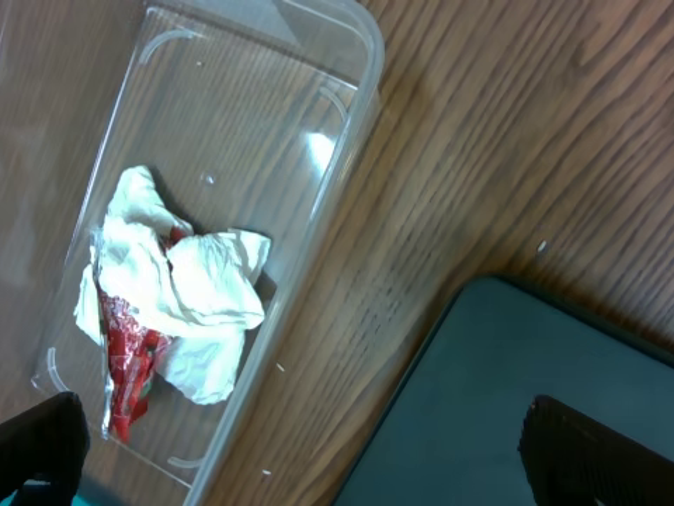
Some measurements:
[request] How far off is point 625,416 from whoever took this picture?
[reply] approximately 25 cm
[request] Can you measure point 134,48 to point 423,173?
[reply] approximately 20 cm
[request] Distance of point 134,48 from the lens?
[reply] approximately 28 cm
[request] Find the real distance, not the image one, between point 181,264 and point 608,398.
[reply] approximately 24 cm
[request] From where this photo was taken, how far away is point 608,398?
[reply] approximately 25 cm
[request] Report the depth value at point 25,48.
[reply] approximately 22 cm
